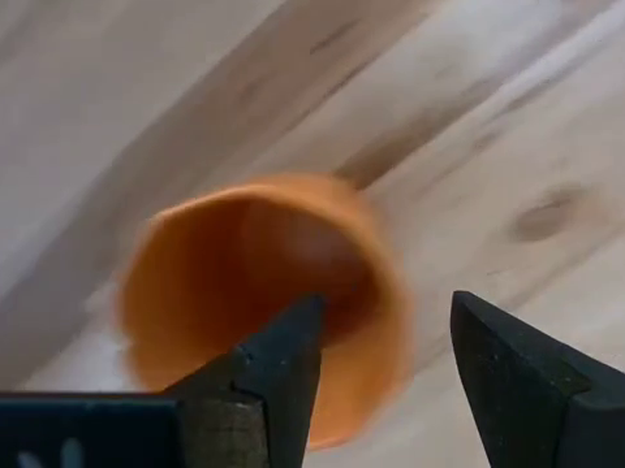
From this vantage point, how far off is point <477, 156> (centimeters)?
19.4 centimeters
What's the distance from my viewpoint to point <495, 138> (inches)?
7.5 inches
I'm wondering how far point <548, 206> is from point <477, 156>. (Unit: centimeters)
4.4 centimeters
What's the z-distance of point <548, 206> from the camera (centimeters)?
19.6 centimeters
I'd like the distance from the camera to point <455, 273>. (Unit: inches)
8.3 inches
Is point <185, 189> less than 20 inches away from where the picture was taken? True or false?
true
